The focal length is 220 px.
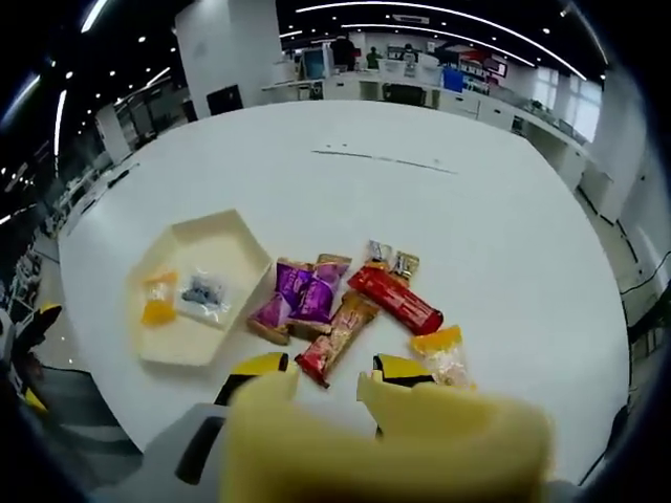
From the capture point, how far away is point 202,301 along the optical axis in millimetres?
202

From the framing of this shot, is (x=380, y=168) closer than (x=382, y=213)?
No

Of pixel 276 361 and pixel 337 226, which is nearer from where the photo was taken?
pixel 276 361

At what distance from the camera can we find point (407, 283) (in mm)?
209

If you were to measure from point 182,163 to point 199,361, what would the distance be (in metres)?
0.623

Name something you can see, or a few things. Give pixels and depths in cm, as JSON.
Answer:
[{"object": "counter", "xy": [439, 210], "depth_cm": 28.6}, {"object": "loose snack packets", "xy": [351, 305], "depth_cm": 19.4}, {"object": "tray", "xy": [194, 289], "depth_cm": 20.8}]

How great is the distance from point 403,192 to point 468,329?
0.725 ft

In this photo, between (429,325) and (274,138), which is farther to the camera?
(274,138)

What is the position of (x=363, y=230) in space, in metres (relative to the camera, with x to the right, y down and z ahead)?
(0.039, -0.034, 0.271)

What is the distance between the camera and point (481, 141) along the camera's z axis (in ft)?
1.575

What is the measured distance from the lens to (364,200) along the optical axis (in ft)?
1.011

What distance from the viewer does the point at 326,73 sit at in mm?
1602

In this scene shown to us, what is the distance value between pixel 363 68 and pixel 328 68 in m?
3.509

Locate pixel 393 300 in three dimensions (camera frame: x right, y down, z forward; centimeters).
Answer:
(5.6, 3.9, 19.2)

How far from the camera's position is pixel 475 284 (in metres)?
0.206

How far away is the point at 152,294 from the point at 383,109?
0.864m

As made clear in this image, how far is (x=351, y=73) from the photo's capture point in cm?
192.2

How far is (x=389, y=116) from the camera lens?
603 mm
